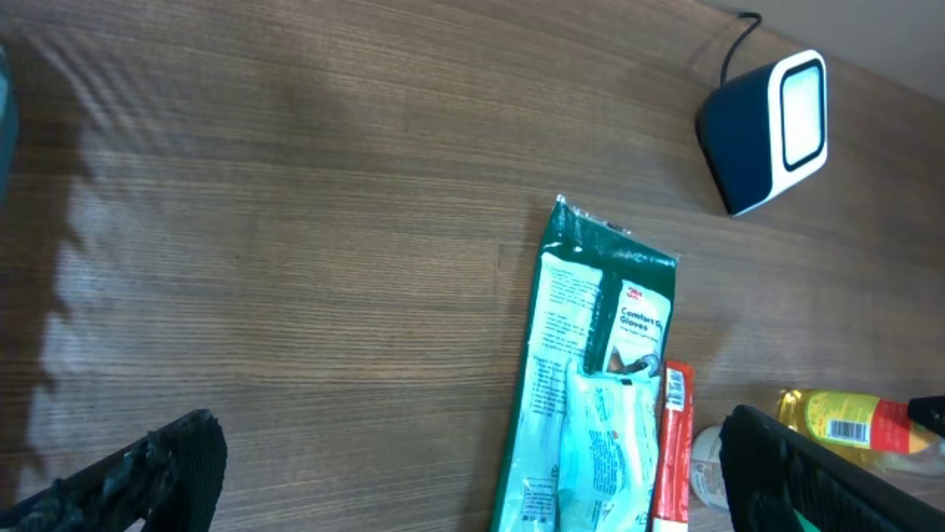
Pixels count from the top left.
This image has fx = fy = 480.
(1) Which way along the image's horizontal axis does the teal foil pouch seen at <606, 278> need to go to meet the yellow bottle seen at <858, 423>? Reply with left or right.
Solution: right
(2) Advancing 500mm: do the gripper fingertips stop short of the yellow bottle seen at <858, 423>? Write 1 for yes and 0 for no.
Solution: 0
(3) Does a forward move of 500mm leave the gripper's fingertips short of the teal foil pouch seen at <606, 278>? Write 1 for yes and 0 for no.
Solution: 0
